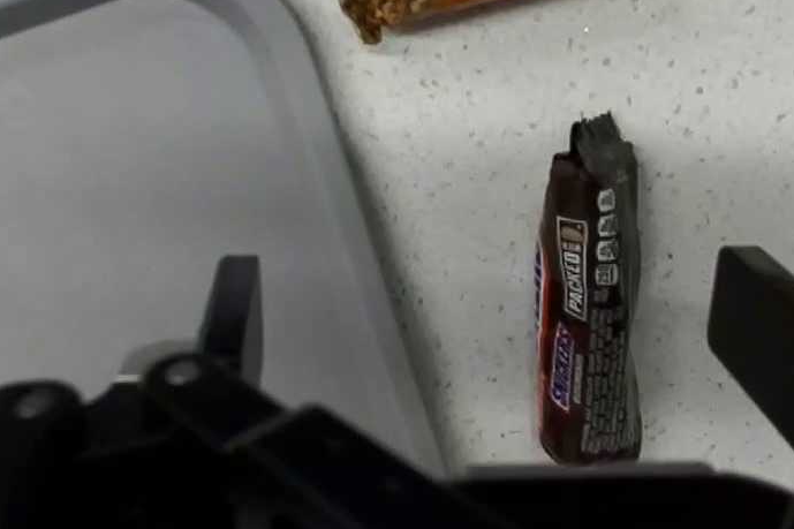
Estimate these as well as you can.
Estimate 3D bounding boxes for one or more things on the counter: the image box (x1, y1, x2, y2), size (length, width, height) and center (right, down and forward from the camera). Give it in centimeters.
1. brown snickers bar: [535, 114, 642, 464]; [12.2, 3.4, 3.2]; [6.5, 1.0, 30.5] cm

